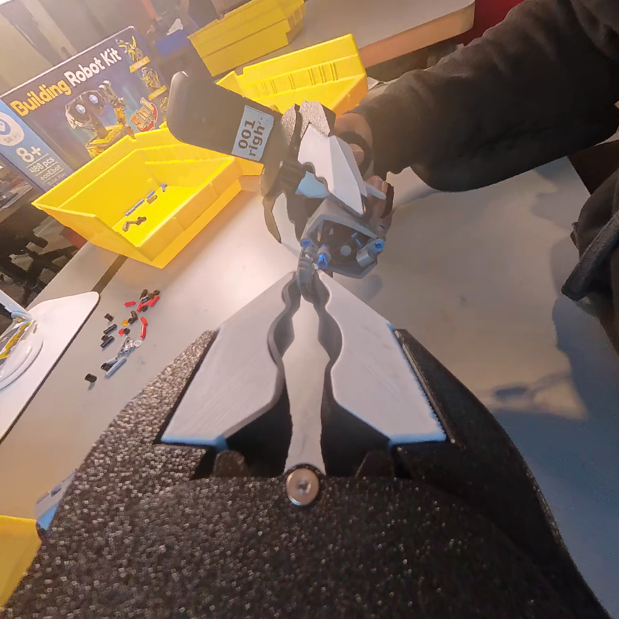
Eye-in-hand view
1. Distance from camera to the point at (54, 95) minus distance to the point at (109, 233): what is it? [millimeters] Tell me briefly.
It's 113 millimetres farther away.
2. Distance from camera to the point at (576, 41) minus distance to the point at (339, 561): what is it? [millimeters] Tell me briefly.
It's 185 millimetres farther away.
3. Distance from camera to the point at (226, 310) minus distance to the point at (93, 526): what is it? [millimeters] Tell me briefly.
It's 257 millimetres farther away.
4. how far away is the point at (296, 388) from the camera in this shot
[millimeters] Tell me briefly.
It's 226 millimetres away.
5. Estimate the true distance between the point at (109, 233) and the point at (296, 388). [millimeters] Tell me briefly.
Estimated: 315 millimetres.
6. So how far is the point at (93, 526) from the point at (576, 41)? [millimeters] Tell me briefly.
Roughly 404 millimetres.
